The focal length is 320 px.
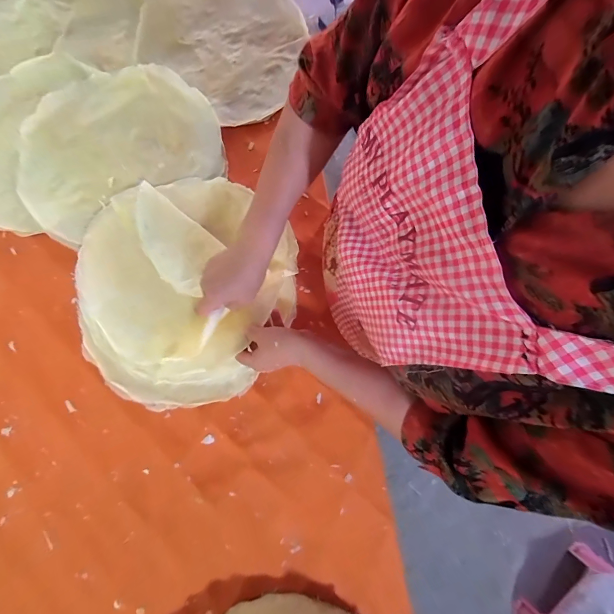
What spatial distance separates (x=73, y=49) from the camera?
655mm

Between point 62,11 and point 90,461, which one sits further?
point 62,11

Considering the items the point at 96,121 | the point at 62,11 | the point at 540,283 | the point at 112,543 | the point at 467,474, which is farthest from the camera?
the point at 62,11

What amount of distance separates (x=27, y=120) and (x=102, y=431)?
607mm

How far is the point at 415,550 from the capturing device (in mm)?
1204

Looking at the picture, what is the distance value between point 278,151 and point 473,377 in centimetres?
32.6

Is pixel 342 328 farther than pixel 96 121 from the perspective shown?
No

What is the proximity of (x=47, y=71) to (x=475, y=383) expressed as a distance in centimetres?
91.8

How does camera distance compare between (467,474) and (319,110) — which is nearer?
(467,474)

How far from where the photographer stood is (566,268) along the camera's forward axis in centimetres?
16.2

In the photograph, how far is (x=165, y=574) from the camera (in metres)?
0.472

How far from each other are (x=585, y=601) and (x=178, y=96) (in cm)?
185.0

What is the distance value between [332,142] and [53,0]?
82.6cm

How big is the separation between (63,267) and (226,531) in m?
0.536

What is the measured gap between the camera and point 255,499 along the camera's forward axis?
1.640 ft

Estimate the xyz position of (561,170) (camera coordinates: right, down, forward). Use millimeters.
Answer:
(121, -65, 150)

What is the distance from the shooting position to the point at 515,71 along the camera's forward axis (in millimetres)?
162

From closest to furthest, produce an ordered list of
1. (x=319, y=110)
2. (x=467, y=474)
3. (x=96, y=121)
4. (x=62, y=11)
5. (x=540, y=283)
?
(x=540, y=283)
(x=467, y=474)
(x=319, y=110)
(x=96, y=121)
(x=62, y=11)

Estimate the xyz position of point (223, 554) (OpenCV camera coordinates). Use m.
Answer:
(-0.128, 0.378, 0.484)

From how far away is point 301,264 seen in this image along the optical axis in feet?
1.925

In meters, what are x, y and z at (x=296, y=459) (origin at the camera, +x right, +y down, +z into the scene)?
(-0.017, 0.244, 0.507)

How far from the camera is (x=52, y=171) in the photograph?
23.97 inches

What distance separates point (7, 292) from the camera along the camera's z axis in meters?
0.569
